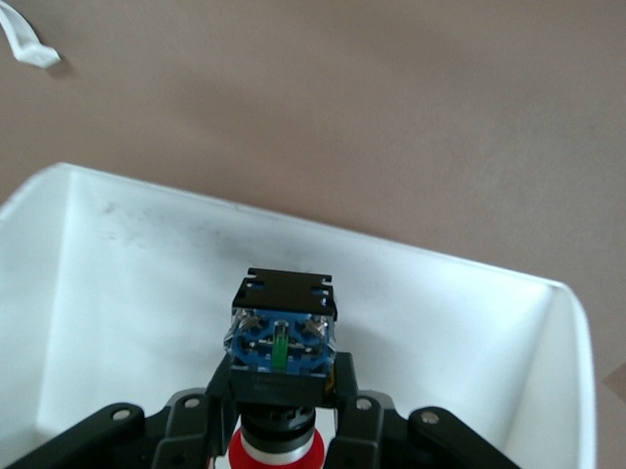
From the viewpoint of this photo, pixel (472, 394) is two hundred eighty-eight millimetres away.
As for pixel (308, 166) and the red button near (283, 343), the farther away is pixel (308, 166).
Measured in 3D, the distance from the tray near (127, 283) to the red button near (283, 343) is two hundred ten millimetres.
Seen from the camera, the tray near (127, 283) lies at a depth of two hundred ninety-six millimetres.
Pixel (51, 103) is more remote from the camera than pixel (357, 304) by sixty-nine millimetres.
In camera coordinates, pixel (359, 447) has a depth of ninety-one millimetres.
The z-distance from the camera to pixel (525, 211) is two hundred ninety-three millimetres.
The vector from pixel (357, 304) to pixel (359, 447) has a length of one hundred ninety-seven millimetres.
